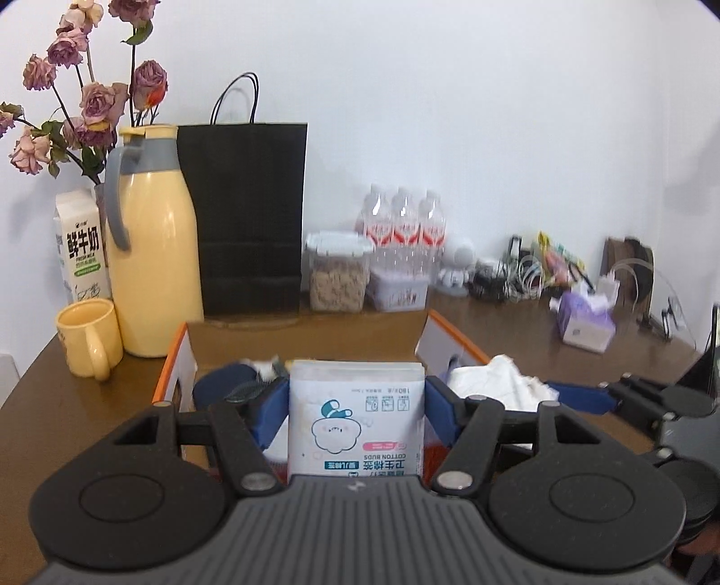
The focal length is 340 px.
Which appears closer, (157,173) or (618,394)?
(618,394)

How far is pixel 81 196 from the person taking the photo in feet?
1.265

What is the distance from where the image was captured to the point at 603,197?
2.870ft

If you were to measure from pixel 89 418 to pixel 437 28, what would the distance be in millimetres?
934

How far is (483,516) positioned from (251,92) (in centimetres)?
68.7

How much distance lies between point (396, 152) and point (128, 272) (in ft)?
1.811

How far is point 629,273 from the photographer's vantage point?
2.712 feet

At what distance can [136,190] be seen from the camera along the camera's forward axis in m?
0.335

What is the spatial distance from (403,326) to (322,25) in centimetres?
60.4

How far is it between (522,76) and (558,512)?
950 mm

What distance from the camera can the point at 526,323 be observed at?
624 mm

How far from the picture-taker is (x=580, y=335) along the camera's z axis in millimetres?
528

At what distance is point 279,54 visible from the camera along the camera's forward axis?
510mm

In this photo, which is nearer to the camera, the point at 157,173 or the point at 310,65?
the point at 157,173

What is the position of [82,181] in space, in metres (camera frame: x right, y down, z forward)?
(-0.493, -0.214, 0.421)

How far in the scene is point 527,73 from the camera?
2.126 ft

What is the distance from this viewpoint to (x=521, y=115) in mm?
693

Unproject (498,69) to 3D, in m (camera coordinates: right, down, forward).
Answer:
(0.345, -0.567, 0.630)

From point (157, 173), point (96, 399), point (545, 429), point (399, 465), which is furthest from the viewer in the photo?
point (157, 173)

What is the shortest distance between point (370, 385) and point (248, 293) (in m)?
0.476

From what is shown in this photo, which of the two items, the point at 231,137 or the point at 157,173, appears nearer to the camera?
the point at 157,173

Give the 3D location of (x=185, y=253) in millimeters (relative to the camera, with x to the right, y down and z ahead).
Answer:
(-233, -64, 409)

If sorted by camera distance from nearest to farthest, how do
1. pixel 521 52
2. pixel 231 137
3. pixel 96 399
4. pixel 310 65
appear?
pixel 96 399
pixel 231 137
pixel 310 65
pixel 521 52
